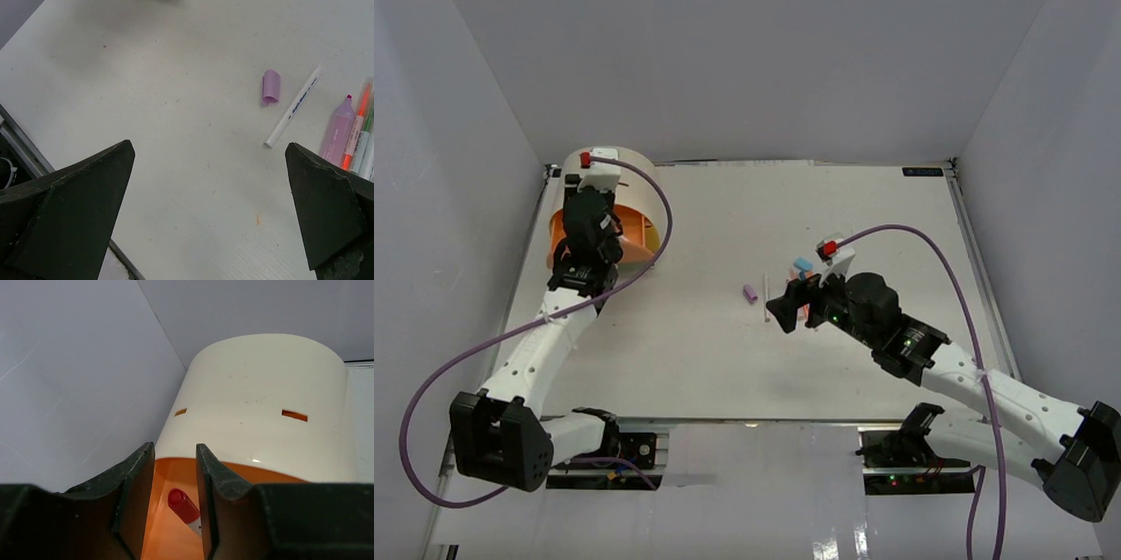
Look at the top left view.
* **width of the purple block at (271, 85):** 1 in
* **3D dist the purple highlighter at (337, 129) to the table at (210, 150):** 6 in
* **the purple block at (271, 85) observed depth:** 14 in
